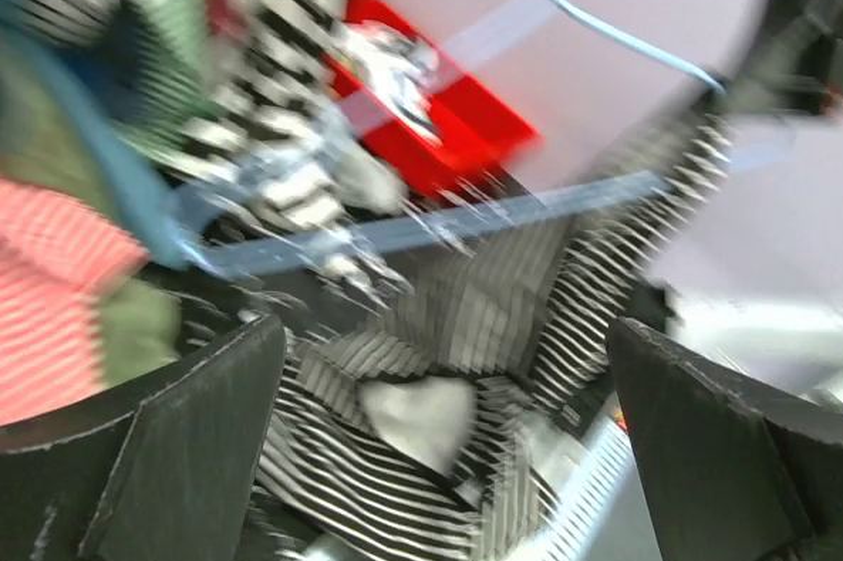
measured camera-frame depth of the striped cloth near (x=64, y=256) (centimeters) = 39.7
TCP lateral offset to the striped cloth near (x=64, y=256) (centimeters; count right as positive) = -28.4
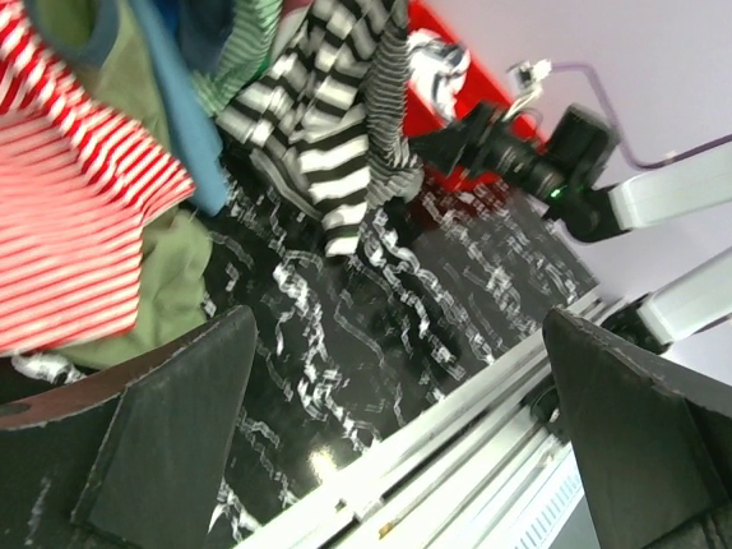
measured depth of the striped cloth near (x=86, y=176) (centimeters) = 34.2
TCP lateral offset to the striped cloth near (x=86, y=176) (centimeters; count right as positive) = -22.4
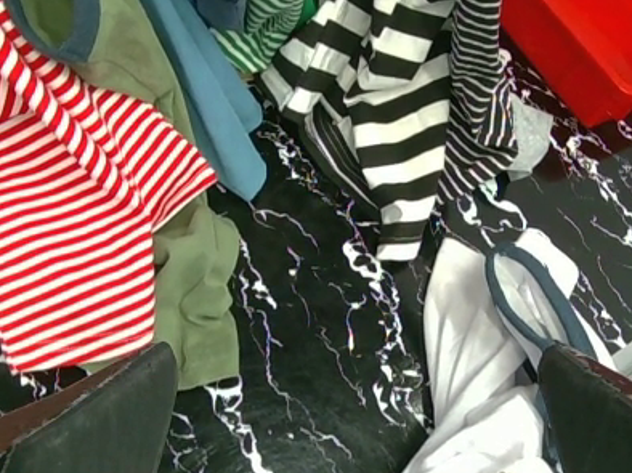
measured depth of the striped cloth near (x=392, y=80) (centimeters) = 51.5
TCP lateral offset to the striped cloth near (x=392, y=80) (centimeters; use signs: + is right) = 1.7
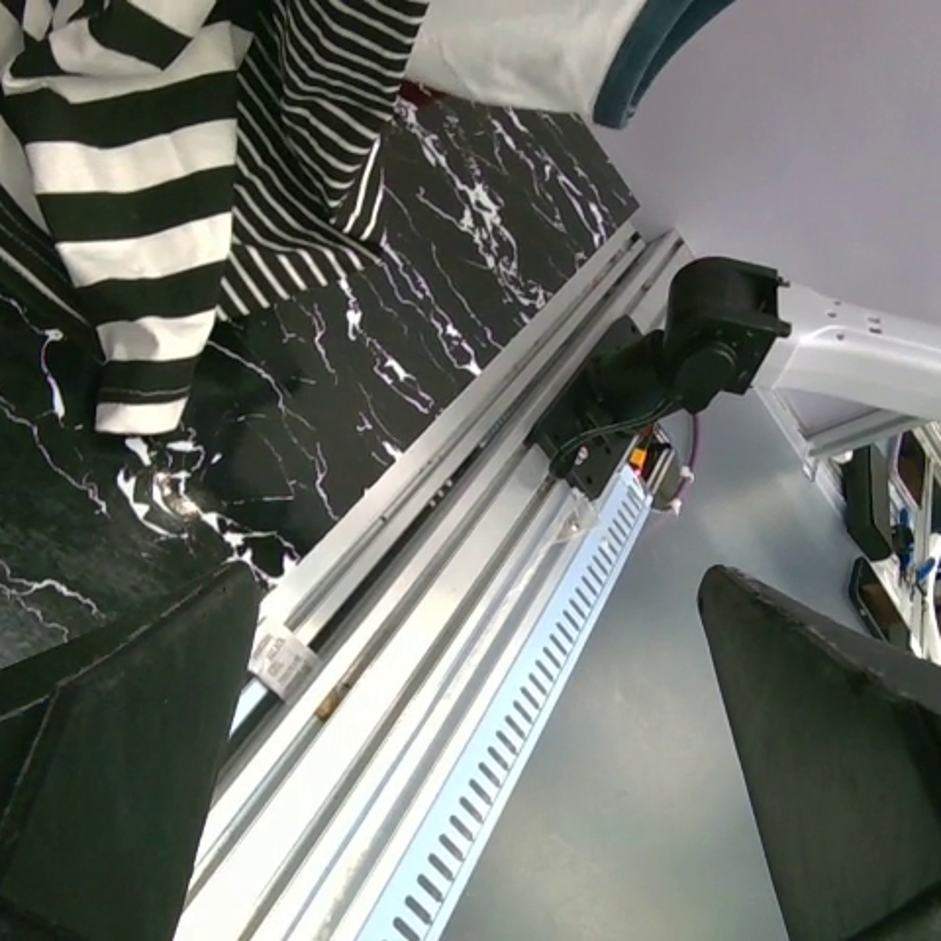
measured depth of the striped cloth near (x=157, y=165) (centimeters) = 29.1
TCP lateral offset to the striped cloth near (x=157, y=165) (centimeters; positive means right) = -12.8
